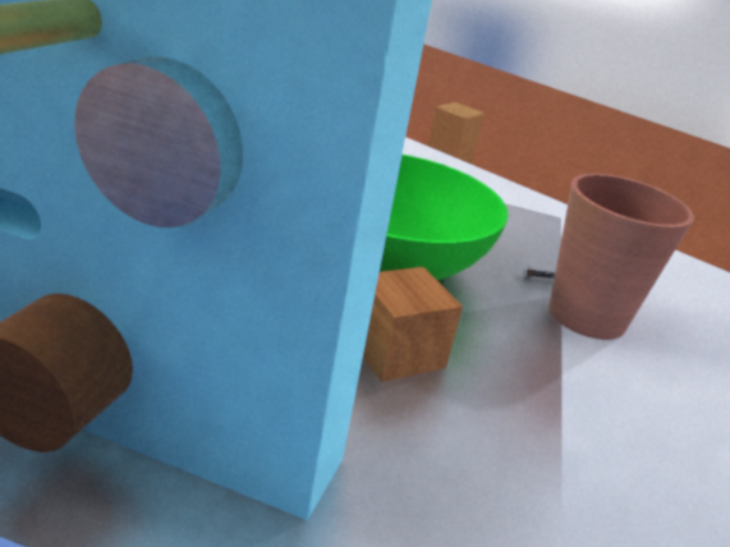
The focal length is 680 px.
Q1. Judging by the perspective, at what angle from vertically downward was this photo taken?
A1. 60°

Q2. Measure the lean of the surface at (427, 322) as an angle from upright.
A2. 0°

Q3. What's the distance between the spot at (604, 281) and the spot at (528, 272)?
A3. 7.6 cm

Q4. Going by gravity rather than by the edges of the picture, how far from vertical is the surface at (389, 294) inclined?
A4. 90°

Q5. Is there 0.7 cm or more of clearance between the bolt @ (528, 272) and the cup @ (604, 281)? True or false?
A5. true

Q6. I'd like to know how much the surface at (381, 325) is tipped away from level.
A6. 90°

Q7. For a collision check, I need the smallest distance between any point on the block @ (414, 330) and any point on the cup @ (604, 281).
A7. 9.0 cm

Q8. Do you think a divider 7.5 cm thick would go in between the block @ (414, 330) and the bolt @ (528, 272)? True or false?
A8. true

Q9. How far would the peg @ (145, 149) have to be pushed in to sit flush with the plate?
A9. 1.2 cm

